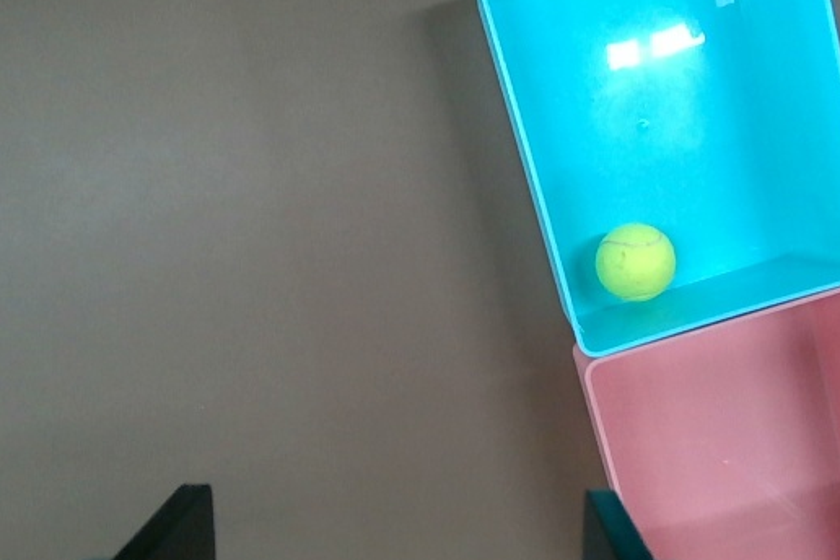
The camera defines the axes x right, y down, z forward. What's the position of the tennis ball relative to it in cm?

(15.5, -1.6, 51.7)

